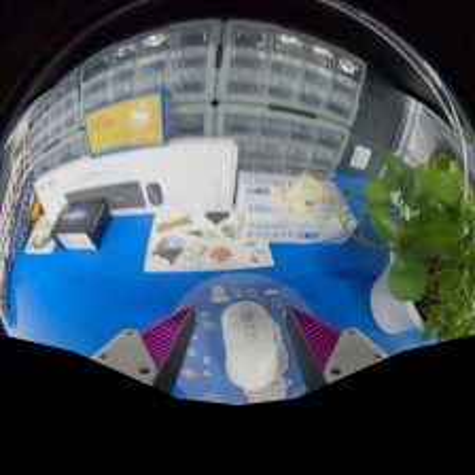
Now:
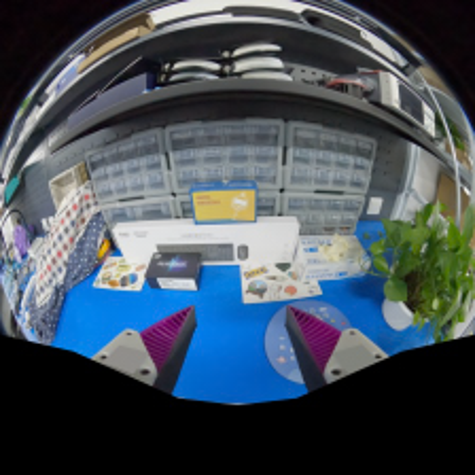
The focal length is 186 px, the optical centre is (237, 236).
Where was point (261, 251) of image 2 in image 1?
[182, 191]
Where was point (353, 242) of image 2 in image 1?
[329, 190]
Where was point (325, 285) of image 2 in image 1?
[279, 251]
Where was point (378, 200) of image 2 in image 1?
[365, 151]
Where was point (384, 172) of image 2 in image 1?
[375, 120]
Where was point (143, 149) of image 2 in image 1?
[63, 90]
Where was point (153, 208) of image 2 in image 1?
[67, 152]
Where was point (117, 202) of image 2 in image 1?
[42, 153]
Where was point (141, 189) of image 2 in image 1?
[58, 133]
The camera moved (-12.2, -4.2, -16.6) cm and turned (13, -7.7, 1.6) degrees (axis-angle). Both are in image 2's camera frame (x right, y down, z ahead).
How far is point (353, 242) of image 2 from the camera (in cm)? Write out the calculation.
In image 1: (329, 190)
Lens distortion: too large to triangulate
Estimated depth ~ 48.8 cm
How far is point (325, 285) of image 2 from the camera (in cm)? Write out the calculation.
In image 1: (279, 251)
Lens distortion: too large to triangulate
Estimated depth ~ 45.4 cm
